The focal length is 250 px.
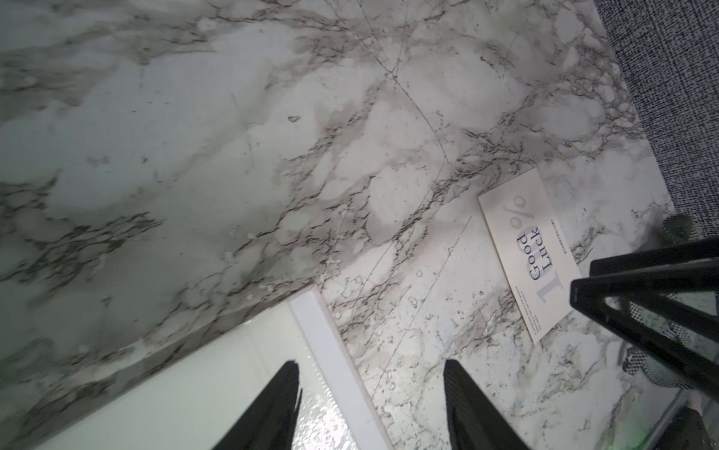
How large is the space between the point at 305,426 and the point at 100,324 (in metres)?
0.131

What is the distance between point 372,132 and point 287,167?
0.242ft

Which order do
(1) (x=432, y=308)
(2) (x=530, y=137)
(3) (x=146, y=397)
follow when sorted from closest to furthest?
(3) (x=146, y=397) < (1) (x=432, y=308) < (2) (x=530, y=137)

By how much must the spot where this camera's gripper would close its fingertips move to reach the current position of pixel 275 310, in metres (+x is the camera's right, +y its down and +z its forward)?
(-0.059, -0.001, 0.067)

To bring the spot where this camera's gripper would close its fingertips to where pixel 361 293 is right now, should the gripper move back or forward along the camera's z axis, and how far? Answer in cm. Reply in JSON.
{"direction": "forward", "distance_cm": 9.2}

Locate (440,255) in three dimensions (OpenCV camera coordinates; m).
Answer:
(0.062, 0.021, 0.212)

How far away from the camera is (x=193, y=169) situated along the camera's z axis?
0.526 ft

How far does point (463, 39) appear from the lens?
244mm

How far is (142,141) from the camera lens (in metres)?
0.153

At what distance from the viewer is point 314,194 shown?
0.183m

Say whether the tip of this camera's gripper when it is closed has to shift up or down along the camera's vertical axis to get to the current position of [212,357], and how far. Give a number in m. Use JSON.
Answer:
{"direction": "down", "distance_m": 0.021}

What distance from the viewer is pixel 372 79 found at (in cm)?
20.8

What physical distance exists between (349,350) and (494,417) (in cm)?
13.4

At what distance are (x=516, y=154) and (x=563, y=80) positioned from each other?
12.0cm

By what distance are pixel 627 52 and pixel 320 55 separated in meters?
0.435

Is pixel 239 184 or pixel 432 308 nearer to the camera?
pixel 239 184

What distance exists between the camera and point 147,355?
14.4 cm

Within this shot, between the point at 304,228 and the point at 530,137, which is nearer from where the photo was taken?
the point at 304,228

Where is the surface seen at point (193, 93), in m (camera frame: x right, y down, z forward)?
(-0.115, -0.083, 0.165)

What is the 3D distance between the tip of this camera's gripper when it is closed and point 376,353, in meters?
0.098

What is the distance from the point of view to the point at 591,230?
277 millimetres

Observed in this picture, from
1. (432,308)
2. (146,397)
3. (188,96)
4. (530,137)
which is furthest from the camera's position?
(530,137)

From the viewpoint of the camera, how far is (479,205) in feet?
0.755

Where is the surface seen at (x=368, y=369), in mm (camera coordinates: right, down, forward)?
(1, 95, 183)

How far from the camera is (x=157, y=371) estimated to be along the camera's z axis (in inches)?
5.69

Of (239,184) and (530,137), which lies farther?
(530,137)
